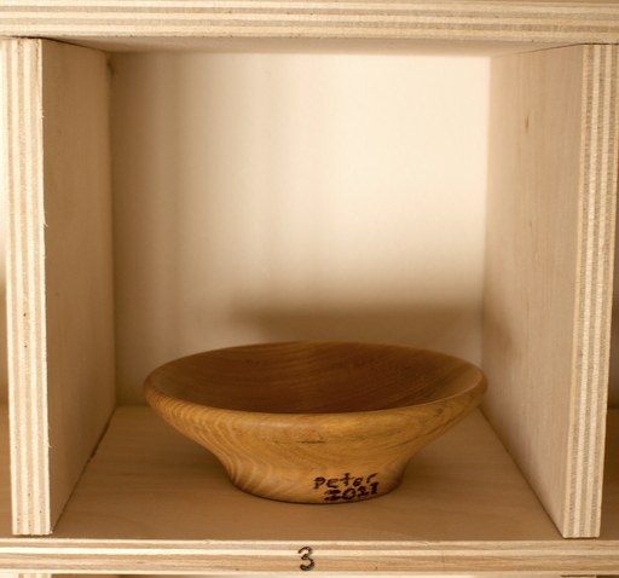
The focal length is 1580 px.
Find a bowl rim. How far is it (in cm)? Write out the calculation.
Position in the image: (283, 415)
Opposite edges: (143, 388), (486, 383)
Span in the image = sqrt((486 - 143)^2 + (388 - 383)^2) = 343 px
Real span ≈ 19.9 cm
Depth = focal length * real span / span in the image = 1580 * 19.9 / 343 = 91.7 cm
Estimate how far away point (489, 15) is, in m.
0.82
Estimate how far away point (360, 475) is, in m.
0.91
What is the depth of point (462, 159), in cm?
110.2
